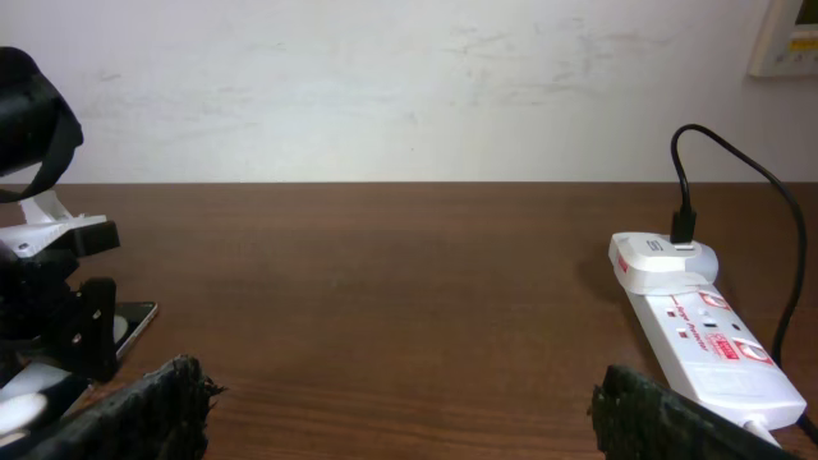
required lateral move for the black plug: Right
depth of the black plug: 0.333 m
